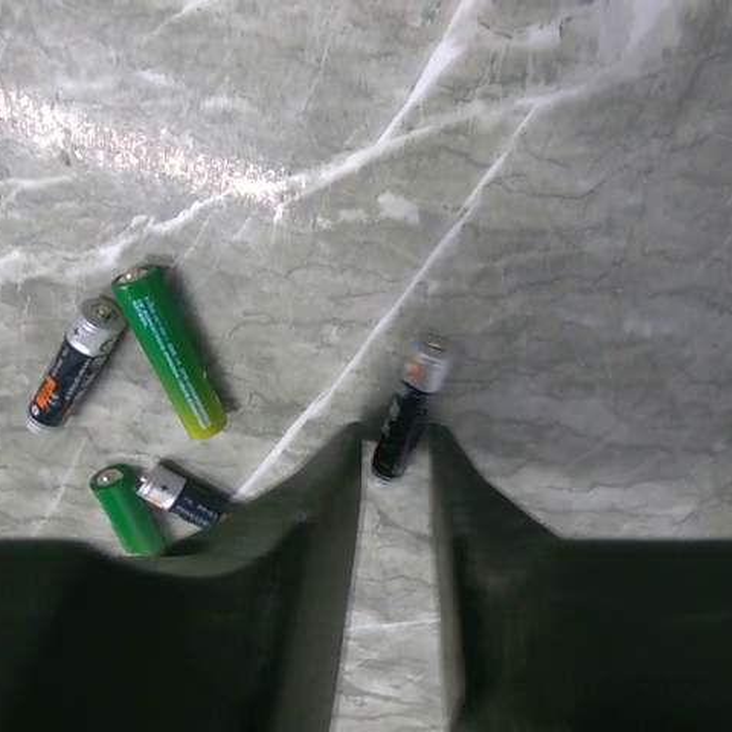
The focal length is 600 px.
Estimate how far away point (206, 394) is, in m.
0.143
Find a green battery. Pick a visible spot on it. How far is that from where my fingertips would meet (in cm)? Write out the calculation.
Where the fingertips would meet: pixel (394, 437), depth ≈ 14.9 cm
Green battery: pixel (141, 290), depth ≈ 12.7 cm
Forward = object depth - fingertip depth = 12.7 - 14.9 = -2.2 cm
Right of the fingertips ≈ -5.3 cm
Down from the fingertips ≈ -3.4 cm
Total distance = √(forward² + right² + down²) = √((-2.2)² + (-5.3)² + (-3.4)²) = 6.7 cm
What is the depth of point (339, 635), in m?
0.108
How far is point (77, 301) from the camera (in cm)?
13.9
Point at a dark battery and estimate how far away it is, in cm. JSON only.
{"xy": [165, 488], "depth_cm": 16.0}
